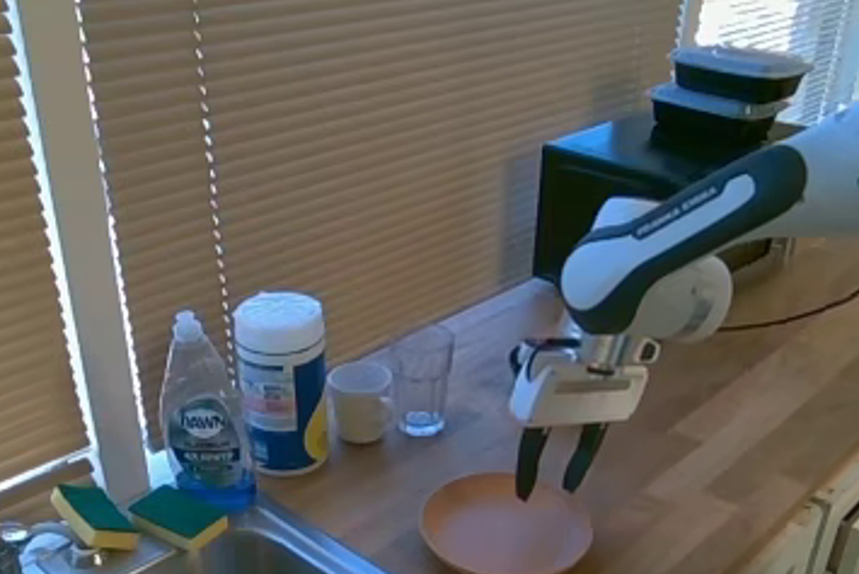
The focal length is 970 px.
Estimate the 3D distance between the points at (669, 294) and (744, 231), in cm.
11.6
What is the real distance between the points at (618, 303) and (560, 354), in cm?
15.7
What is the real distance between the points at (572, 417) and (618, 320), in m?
0.197
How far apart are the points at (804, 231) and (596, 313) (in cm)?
18.8
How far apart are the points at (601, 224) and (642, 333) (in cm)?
14.5
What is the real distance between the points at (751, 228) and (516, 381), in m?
0.305
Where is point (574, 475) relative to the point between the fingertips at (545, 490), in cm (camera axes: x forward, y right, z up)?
1.7, 3.8, 1.6
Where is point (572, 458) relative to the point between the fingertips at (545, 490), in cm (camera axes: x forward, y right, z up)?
1.9, 3.5, 3.6
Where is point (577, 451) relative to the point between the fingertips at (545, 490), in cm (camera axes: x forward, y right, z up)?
1.3, 4.0, 4.5
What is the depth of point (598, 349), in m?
1.029
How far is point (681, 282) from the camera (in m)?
0.911
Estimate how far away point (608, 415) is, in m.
1.115
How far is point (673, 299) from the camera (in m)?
0.910
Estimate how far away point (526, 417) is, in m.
1.023
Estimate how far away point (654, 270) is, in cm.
85.3
